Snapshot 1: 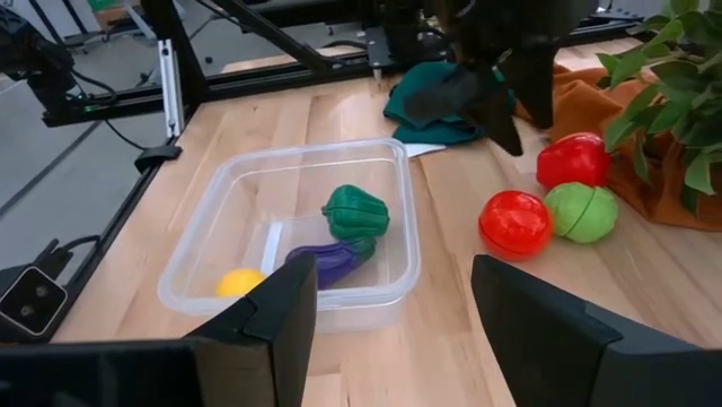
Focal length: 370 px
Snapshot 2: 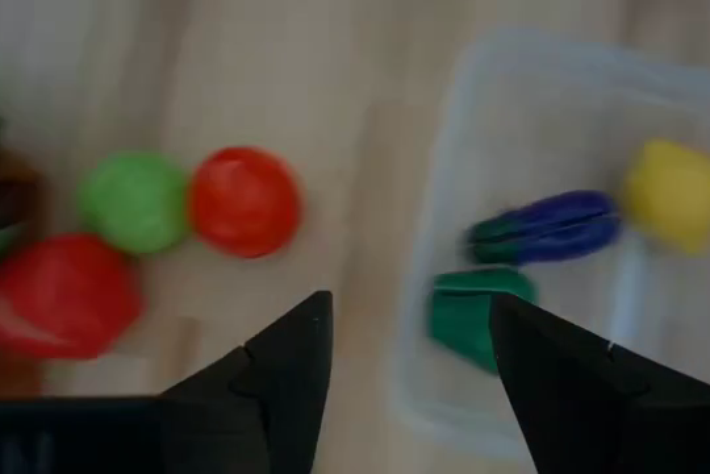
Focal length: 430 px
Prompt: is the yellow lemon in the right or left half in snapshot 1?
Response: left

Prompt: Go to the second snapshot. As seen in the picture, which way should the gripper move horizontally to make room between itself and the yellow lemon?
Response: left

